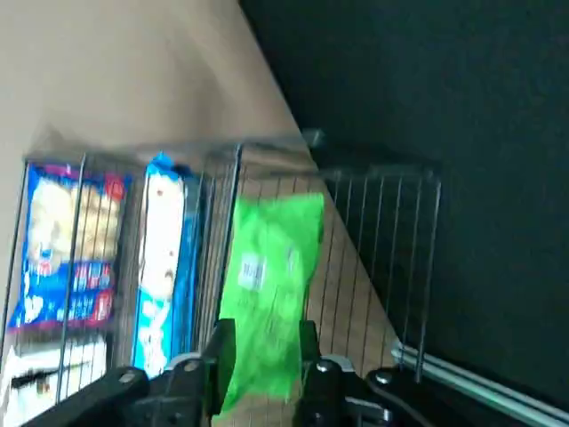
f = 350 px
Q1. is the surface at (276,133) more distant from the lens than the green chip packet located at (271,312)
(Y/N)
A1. Y

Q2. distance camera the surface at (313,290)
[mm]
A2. Estimated at 741 millimetres.

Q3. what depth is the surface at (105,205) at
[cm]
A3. It's roughly 44.7 centimetres from the lens.

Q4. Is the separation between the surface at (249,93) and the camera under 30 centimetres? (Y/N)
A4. N

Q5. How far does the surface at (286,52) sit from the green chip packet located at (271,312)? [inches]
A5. Looks like 22.1 inches.

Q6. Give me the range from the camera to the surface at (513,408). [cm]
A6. I'd say 71.5 centimetres.

